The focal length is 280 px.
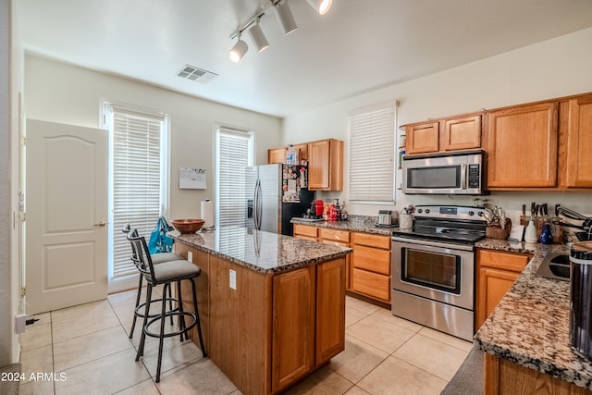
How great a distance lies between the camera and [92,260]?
340 centimetres

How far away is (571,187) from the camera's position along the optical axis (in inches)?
92.0

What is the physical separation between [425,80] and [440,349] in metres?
3.08

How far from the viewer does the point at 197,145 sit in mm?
4418

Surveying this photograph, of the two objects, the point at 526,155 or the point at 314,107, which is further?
the point at 314,107

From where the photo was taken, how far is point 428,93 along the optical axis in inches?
138

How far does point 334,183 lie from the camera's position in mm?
4438

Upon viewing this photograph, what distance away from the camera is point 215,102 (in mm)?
4621

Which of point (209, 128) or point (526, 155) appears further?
point (209, 128)

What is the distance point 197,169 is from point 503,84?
13.6 feet

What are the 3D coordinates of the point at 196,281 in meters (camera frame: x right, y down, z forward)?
(-0.87, 0.74, 2.41)

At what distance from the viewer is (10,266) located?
1715mm

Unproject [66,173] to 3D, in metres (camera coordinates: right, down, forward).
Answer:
(-2.68, -0.28, 3.21)

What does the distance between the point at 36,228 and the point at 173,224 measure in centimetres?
166

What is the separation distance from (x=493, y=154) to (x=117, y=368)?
3840mm

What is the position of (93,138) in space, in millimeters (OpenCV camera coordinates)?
(-2487, -728, 3385)

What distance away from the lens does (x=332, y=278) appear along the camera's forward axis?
2.07 meters

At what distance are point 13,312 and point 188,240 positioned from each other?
3.87 feet

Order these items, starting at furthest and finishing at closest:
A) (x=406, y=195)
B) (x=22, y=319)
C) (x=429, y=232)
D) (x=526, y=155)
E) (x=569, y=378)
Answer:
(x=406, y=195)
(x=429, y=232)
(x=526, y=155)
(x=22, y=319)
(x=569, y=378)

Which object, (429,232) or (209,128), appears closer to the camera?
(429,232)

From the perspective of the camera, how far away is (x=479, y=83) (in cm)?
311

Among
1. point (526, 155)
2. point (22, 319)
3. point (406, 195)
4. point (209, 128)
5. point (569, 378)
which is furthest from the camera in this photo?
point (209, 128)

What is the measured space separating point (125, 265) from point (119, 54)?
2.65 meters
